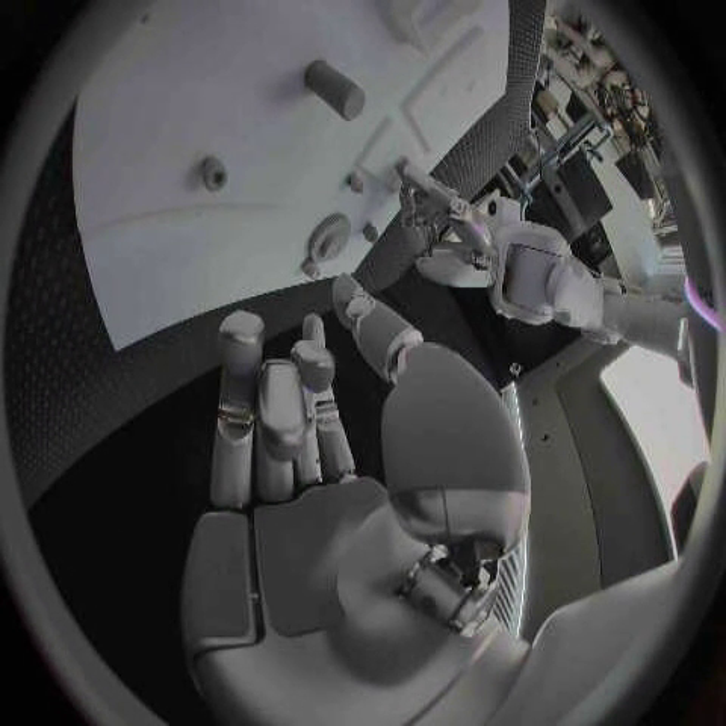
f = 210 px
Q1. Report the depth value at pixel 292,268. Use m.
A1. 0.241 meters

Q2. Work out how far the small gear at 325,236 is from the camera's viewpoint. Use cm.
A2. 21.7 centimeters

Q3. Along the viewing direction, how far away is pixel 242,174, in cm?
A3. 9.5 centimeters

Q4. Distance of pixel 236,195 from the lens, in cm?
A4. 10.3 centimeters

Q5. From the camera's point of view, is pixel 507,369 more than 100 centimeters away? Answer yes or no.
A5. Yes

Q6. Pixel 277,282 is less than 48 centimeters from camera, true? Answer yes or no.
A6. Yes

